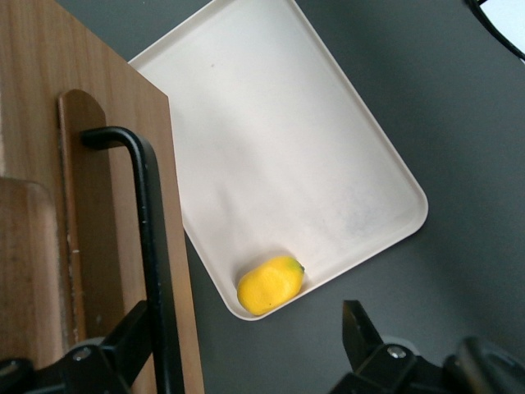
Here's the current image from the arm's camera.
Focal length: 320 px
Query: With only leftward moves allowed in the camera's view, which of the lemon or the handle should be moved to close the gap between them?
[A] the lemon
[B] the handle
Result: [A]
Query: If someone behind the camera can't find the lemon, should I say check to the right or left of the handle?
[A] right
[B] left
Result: [A]
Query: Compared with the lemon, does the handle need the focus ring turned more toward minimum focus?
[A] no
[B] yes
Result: [B]
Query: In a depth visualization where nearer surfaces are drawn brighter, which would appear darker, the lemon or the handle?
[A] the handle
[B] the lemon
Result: [B]
